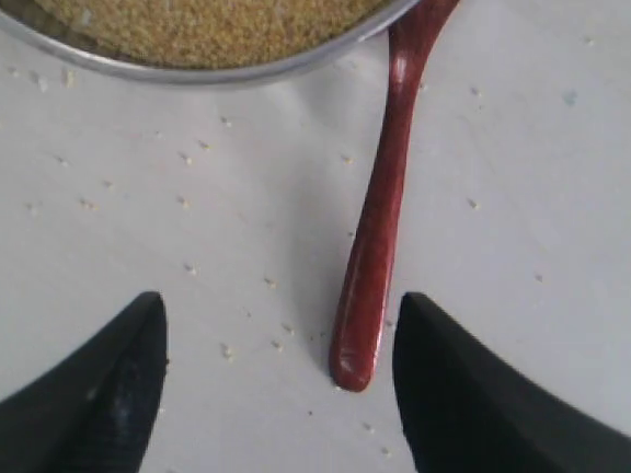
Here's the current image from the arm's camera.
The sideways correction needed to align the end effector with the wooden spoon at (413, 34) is 4.1cm to the right.
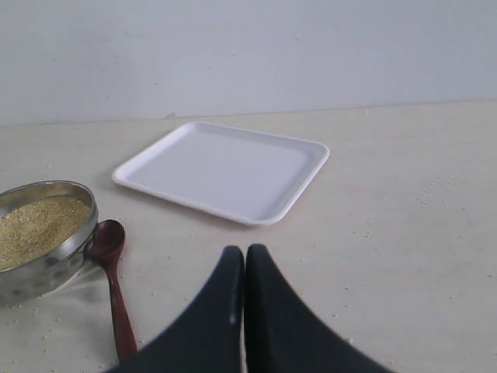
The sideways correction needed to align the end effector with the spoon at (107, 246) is 14.1cm to the left.
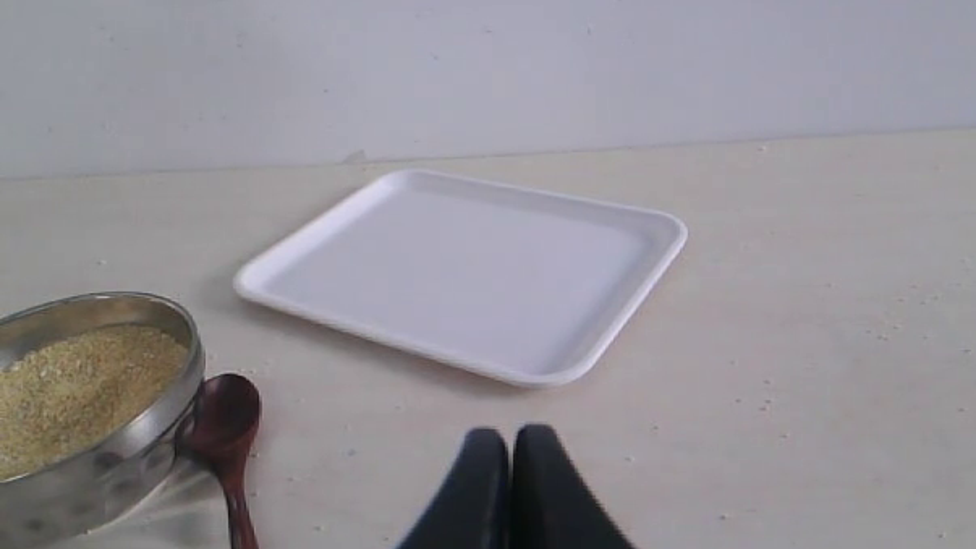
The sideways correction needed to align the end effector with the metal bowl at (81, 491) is 17.5cm to the left.
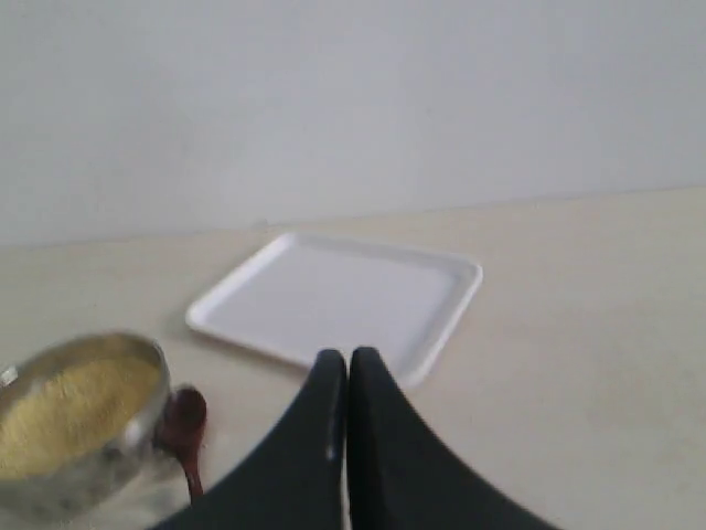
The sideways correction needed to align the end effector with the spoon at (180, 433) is 12.3cm to the left.
